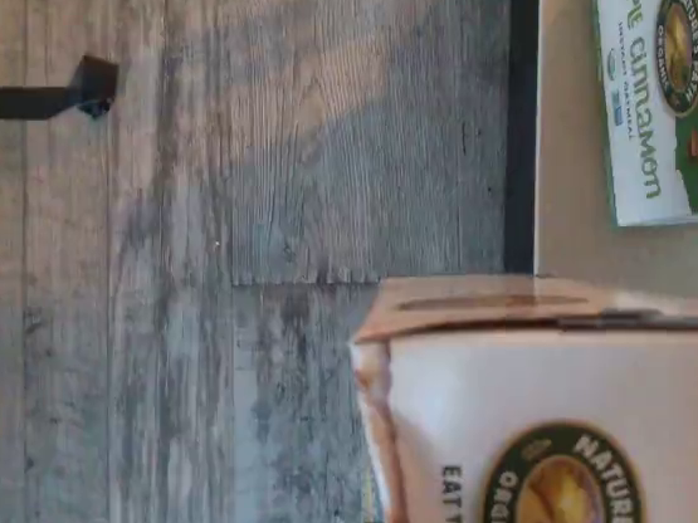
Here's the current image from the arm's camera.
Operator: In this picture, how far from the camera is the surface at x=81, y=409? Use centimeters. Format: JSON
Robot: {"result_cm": 43.8}
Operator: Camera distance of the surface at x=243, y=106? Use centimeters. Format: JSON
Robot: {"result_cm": 44.4}
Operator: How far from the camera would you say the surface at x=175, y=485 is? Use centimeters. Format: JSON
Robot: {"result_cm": 43.7}
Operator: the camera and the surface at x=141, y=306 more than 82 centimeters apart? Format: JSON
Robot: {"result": false}
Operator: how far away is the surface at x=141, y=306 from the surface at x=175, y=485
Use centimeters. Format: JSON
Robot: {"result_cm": 10.4}
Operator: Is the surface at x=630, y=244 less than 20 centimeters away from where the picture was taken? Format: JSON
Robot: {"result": false}
